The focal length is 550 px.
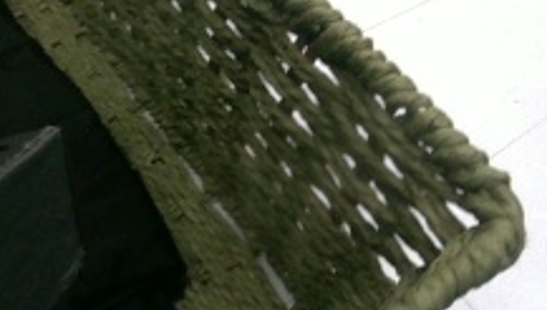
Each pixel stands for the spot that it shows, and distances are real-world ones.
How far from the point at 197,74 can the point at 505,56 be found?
0.18 meters

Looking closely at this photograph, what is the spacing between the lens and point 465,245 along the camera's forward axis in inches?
3.40

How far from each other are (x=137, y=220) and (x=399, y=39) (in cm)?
16.6

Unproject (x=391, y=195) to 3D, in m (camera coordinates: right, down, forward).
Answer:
(0.025, 0.009, 0.114)

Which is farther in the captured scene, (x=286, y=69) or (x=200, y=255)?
(x=200, y=255)

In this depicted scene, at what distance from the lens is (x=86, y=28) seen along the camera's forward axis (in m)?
0.26

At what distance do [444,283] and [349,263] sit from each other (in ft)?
0.21

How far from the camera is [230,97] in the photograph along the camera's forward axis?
0.16 metres

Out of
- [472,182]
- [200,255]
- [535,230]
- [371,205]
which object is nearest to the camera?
[472,182]

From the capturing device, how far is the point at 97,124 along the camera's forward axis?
0.681 ft

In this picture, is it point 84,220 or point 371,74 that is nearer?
point 371,74

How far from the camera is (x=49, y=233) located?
0.268 feet

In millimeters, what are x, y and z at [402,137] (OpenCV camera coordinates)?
(25, -3, 104)

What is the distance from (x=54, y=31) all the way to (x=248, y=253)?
0.14 m

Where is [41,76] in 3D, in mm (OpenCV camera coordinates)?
(-86, -29, 213)

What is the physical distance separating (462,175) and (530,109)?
0.19 metres

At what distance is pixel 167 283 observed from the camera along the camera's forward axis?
184 mm

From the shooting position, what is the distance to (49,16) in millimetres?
261

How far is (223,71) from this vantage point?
0.16 m

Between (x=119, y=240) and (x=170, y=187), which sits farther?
(x=170, y=187)

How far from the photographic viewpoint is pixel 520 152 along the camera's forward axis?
0.25 metres

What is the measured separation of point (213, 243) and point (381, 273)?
0.291 ft

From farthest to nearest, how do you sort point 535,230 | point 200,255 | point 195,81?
1. point 535,230
2. point 200,255
3. point 195,81
